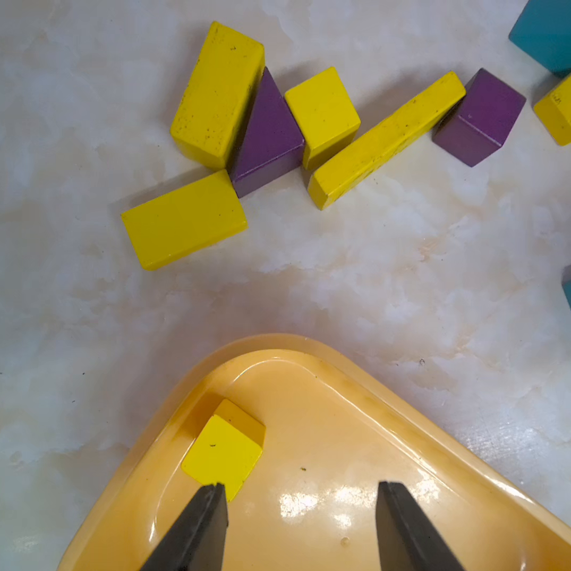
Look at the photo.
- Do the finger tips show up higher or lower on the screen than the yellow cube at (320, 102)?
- Lower
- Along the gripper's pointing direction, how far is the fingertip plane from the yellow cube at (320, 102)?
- 14.0 cm
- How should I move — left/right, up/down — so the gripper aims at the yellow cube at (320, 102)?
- Right 1.1 cm, then up 9.2 cm
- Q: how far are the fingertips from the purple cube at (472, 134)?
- 19.0 cm
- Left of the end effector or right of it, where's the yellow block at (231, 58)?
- Left
